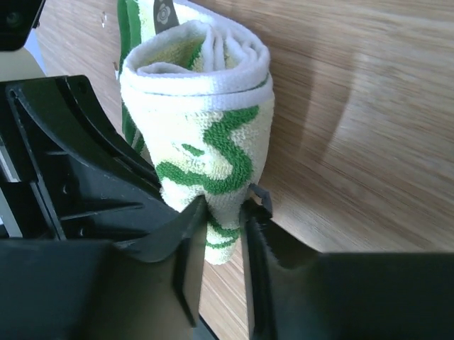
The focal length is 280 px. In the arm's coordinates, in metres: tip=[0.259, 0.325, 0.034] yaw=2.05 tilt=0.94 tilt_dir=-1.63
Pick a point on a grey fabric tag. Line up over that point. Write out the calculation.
Grey fabric tag: at (166, 19)
Going straight down, the gripper lands at: (251, 190)
Gap right in the image: about -0.051 m
Gap up in the image: about 0.090 m
Image right, in the arm's axes = (cos(yaw), sin(yaw)) = (cos(2.05), sin(2.05)) = (-0.461, 0.887)
Image up, in the arm's axes = (-sin(yaw), cos(yaw)) = (-0.887, -0.461)
Move = gap right * image right + gap up * image up = -0.051 * (-0.461, 0.887) + 0.090 * (-0.887, -0.461) = (-0.056, -0.087) m
Goal = tip + move = (0.259, 0.325) + (-0.056, -0.087) = (0.203, 0.238) m
Length of the move = sqrt((-0.056)^2 + (-0.087)^2) = 0.103 m
Lined up before the move (within 0.02 m)? 0.103 >= 0.02, so no
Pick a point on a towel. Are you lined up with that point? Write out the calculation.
Towel: at (196, 81)
Going straight down, the gripper lands at: (251, 190)
Gap right in the image: about 0.017 m (measured parallel to the ground, though from here the point appears left of the landing spot)
Gap up in the image: about 0.067 m
Image right, in the arm's axes = (cos(yaw), sin(yaw)) = (cos(2.05), sin(2.05)) = (-0.461, 0.887)
Image up, in the arm's axes = (-sin(yaw), cos(yaw)) = (-0.887, -0.461)
Move = gap right * image right + gap up * image up = 0.017 * (-0.461, 0.887) + 0.067 * (-0.887, -0.461) = (-0.067, -0.016) m
Goal = tip + move = (0.259, 0.325) + (-0.067, -0.016) = (0.192, 0.309) m
Length of the move = sqrt((-0.067)^2 + (-0.016)^2) = 0.069 m
Lined up (within 0.02 m)? 0.069 >= 0.02, so no
